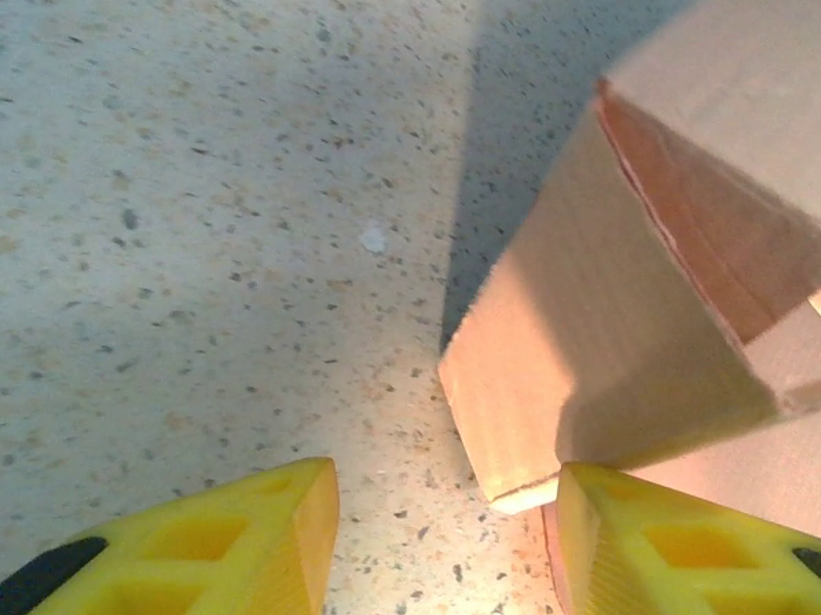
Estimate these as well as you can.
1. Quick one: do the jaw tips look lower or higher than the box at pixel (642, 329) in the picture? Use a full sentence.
The jaw tips are lower in the picture.
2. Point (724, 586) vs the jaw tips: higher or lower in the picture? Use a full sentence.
In the picture, point (724, 586) appears lower than the jaw tips.
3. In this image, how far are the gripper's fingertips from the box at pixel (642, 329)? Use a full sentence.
The separation between the fingertips and the box at pixel (642, 329) measures 4.4 centimeters.
